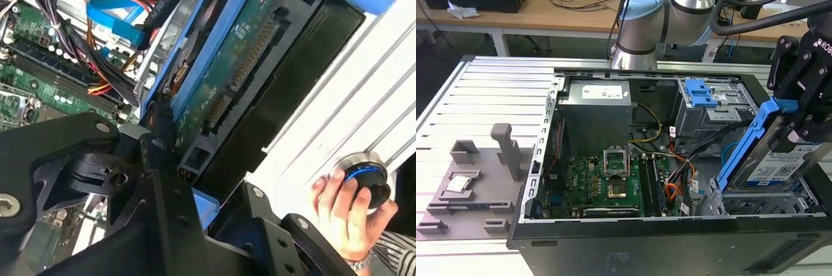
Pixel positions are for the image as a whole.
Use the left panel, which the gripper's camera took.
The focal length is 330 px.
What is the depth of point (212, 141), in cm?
11.2
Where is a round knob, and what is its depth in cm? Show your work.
Pixel: (365, 178)
Edges: (350, 153), (386, 200)
Apparent size = sqrt((386 - 350)^2 + (200 - 153)^2) = 59 px
Physical size: about 7.4 cm
Distance from the camera = focal length * physical size / apparent size = 330 * 7.4 / 59 = 41.4 cm
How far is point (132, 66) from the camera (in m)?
0.330
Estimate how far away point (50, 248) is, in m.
0.434
